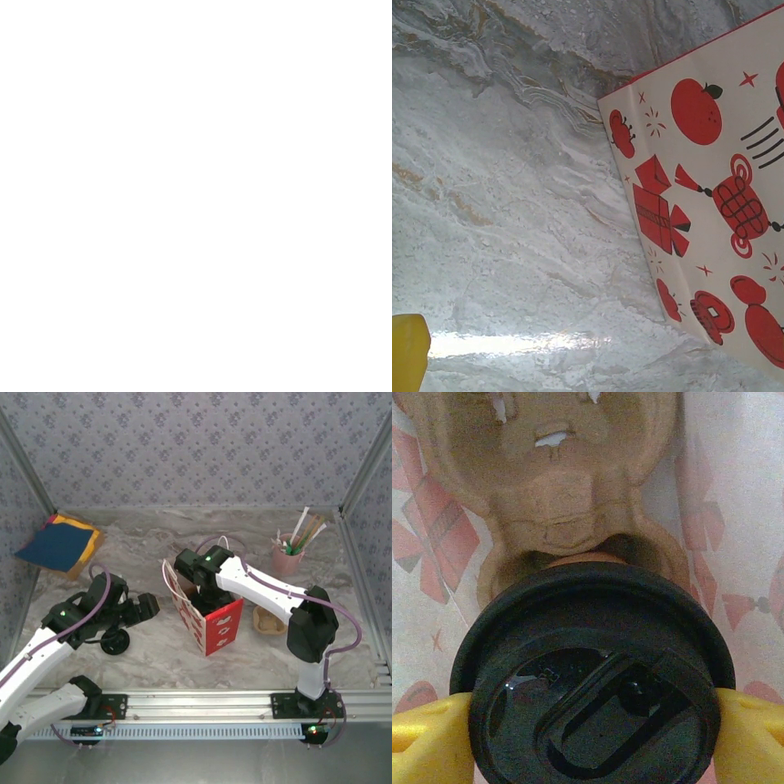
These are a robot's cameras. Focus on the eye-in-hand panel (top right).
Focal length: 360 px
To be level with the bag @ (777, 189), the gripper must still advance 3.5 inches.
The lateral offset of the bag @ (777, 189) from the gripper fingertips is 3.3 inches to the right.
